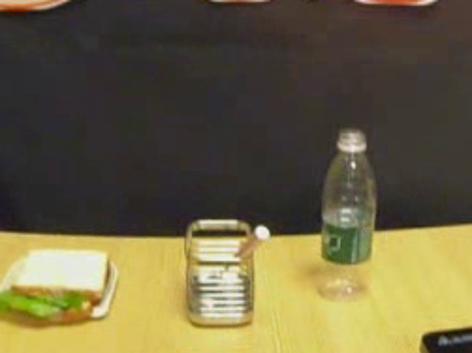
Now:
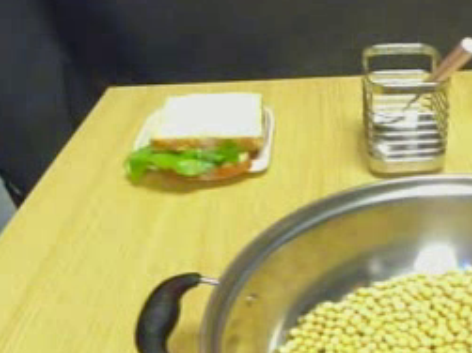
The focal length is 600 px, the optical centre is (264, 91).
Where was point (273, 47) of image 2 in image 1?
[128, 203]
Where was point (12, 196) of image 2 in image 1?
out of view
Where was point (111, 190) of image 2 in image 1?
out of view
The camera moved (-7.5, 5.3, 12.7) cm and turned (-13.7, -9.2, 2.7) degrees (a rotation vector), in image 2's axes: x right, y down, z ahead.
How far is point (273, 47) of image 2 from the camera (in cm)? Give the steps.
Match in image 1: (128, 203)
Lens distortion: too large to triangulate
Depth by eye ~ 87.5 cm
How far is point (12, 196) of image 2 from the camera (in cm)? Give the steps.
Match in image 1: out of view, so can't triangulate
Depth by eye ~ 93.5 cm
